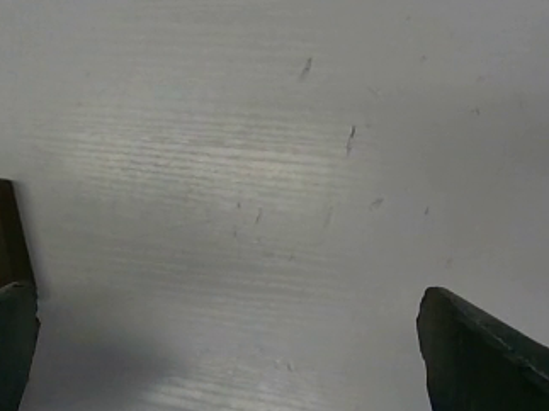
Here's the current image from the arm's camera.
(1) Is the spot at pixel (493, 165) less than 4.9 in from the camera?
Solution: No.
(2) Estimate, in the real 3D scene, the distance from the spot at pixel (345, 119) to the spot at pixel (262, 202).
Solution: 2.0 in.
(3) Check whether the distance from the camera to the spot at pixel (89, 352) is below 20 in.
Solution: Yes.
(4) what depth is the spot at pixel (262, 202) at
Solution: 11.4 in.
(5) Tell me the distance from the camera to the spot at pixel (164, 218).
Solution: 12.0 in.
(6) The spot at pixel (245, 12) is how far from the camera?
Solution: 11.7 in.
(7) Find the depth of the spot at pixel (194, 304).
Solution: 11.8 in.
